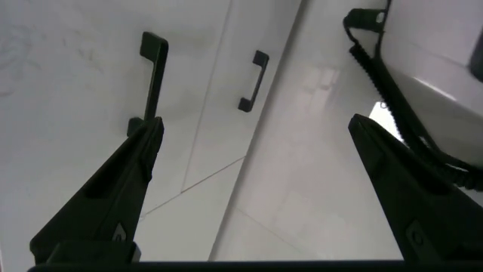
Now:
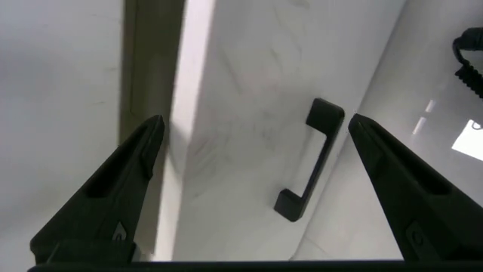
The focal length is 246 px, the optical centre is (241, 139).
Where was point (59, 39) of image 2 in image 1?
out of view
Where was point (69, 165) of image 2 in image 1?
out of view
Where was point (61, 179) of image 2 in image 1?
out of view
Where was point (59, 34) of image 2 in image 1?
out of view
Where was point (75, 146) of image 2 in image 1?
out of view
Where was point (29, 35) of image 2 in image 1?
out of view
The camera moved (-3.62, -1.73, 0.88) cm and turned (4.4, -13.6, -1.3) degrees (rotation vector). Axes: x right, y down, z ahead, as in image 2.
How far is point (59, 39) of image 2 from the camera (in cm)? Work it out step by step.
In image 1: out of view, so can't triangulate
Estimated depth ≈ 12.0 cm
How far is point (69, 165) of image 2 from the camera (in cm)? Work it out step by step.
In image 1: out of view, so can't triangulate
Estimated depth ≈ 14.5 cm
